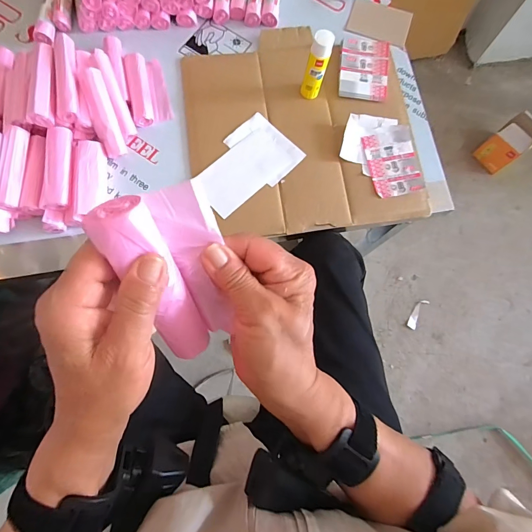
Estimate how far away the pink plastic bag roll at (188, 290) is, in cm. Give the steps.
Endpoints: (128, 195), (228, 331)
Physical size ≈ 10.6 cm
Apparent size = √((228 − 128)² + (331 − 195)²) = 169 px
Focal length ≈ 340 px
Depth = focal length × physical size ÷ apparent size = 340 × 10.6 ÷ 169 = 21.3 cm
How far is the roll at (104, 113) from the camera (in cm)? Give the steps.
Endpoints: (86, 68), (116, 158)
Physical size ≈ 14.1 cm
Apparent size = √((116 − 86)² + (158 − 68)²) = 95 px
Depth = focal length × physical size ÷ apparent size = 340 × 14.1 ÷ 95 = 50.5 cm
